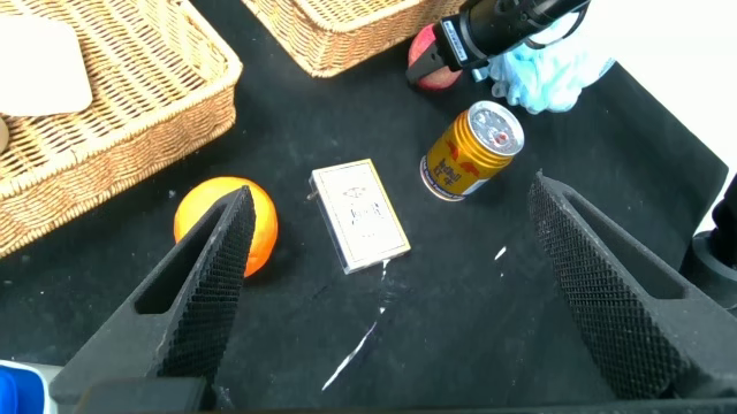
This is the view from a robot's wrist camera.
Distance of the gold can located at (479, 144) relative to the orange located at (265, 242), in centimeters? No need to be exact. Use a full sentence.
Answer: The direct distance between the orange located at (265, 242) and the gold can located at (479, 144) works out to 20 centimeters.
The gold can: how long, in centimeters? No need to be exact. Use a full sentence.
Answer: At full length, the gold can measures close to 11 centimeters.
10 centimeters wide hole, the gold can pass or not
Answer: Yes.
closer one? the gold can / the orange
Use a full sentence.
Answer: Looking at the gold can and the orange, what sits nearer the lens is the orange.
